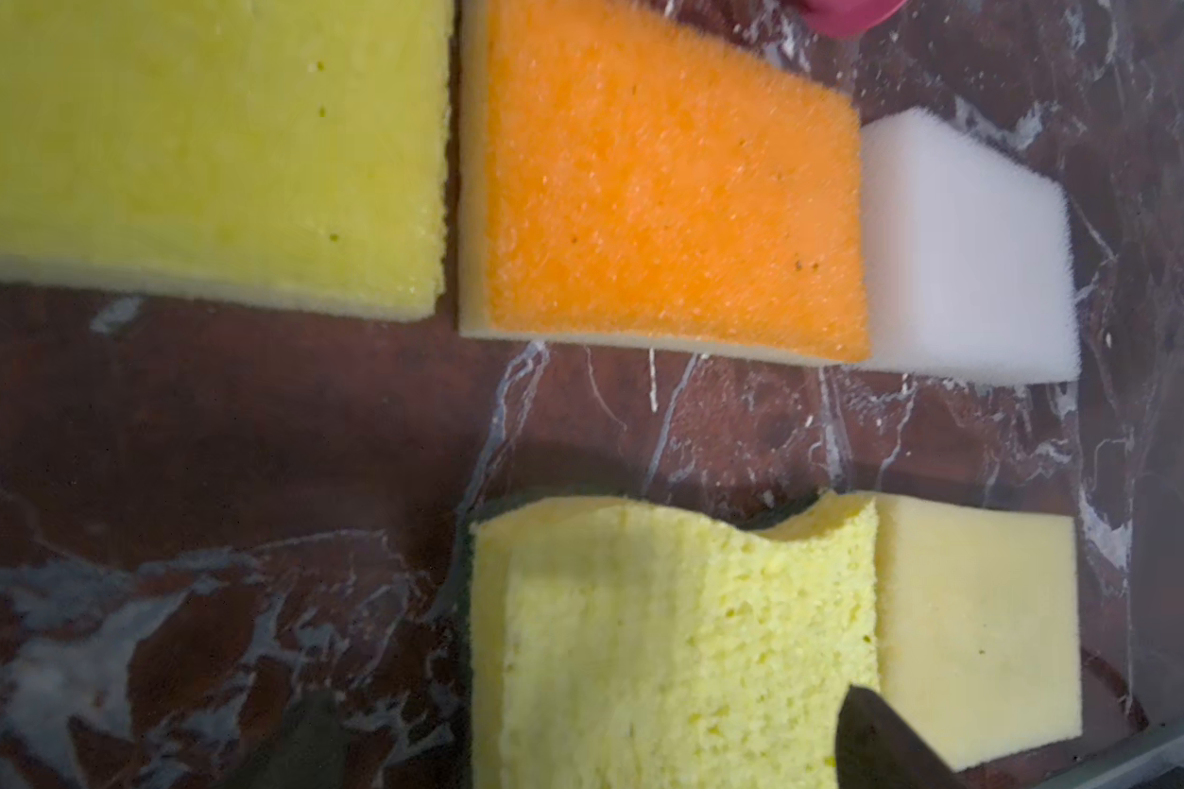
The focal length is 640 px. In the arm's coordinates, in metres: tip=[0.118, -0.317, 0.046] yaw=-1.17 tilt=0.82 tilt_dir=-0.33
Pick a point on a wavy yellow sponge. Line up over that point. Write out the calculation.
Wavy yellow sponge: at (660, 615)
Spot straight below the gripper: (530, 690)
Error right in the image ≈ 0.028 m
Error up in the image ≈ 0.008 m
Image right, in the arm's axes = (cos(yaw), sin(yaw)) = (cos(-1.17), sin(-1.17)) = (0.390, -0.921)
Image up, in the arm's axes = (-sin(yaw), cos(yaw)) = (0.921, 0.390)
Move = error right * image right + error up * image up = 0.028 * (0.390, -0.921) + 0.008 * (0.921, 0.390) = (0.018, -0.023) m
New position = tip + move = (0.118, -0.317) + (0.018, -0.023) = (0.136, -0.340) m
Distance to move = sqrt(0.018^2 + (-0.023)^2) = 0.029 m
Lined up already (within 0.02 m)? 0.029 >= 0.02, so no
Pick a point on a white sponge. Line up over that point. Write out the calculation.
White sponge: at (966, 251)
Spot straight below the gripper: (530, 690)
Error right in the image ≈ 0.151 m
Error up in the image ≈ 0.093 m
Image right, in the arm's axes = (cos(yaw), sin(yaw)) = (cos(-1.17), sin(-1.17)) = (0.390, -0.921)
Image up, in the arm's axes = (-sin(yaw), cos(yaw)) = (0.921, 0.390)
Move = error right * image right + error up * image up = 0.151 * (0.390, -0.921) + 0.093 * (0.921, 0.390) = (0.145, -0.103) m
New position = tip + move = (0.118, -0.317) + (0.145, -0.103) = (0.263, -0.420) m
Distance to move = sqrt(0.145^2 + (-0.103)^2) = 0.178 m
Lined up already (within 0.02 m)? 0.178 >= 0.02, so no
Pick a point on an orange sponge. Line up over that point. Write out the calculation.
Orange sponge: at (660, 162)
Spot straight below the gripper: (530, 690)
Error right in the image ≈ 0.033 m
Error up in the image ≈ 0.096 m
Image right, in the arm's axes = (cos(yaw), sin(yaw)) = (cos(-1.17), sin(-1.17)) = (0.390, -0.921)
Image up, in the arm's axes = (-sin(yaw), cos(yaw)) = (0.921, 0.390)
Move = error right * image right + error up * image up = 0.033 * (0.390, -0.921) + 0.096 * (0.921, 0.390) = (0.101, 0.007) m
New position = tip + move = (0.118, -0.317) + (0.101, 0.007) = (0.219, -0.310) m
Distance to move = sqrt(0.101^2 + 0.007^2) = 0.101 m
Lined up already (within 0.02 m)? 0.101 >= 0.02, so no
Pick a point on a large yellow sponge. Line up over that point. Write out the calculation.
Large yellow sponge: at (73, 46)
Spot straight below the gripper: (530, 690)
Error right in the image ≈ -0.067 m
Error up in the image ≈ 0.088 m
Image right, in the arm's axes = (cos(yaw), sin(yaw)) = (cos(-1.17), sin(-1.17)) = (0.390, -0.921)
Image up, in the arm's axes = (-sin(yaw), cos(yaw)) = (0.921, 0.390)
Move = error right * image right + error up * image up = -0.067 * (0.390, -0.921) + 0.088 * (0.921, 0.390) = (0.055, 0.096) m
New position = tip + move = (0.118, -0.317) + (0.055, 0.096) = (0.173, -0.221) m
Distance to move = sqrt(0.055^2 + 0.096^2) = 0.111 m
Lined up already (within 0.02 m)? 0.111 >= 0.02, so no
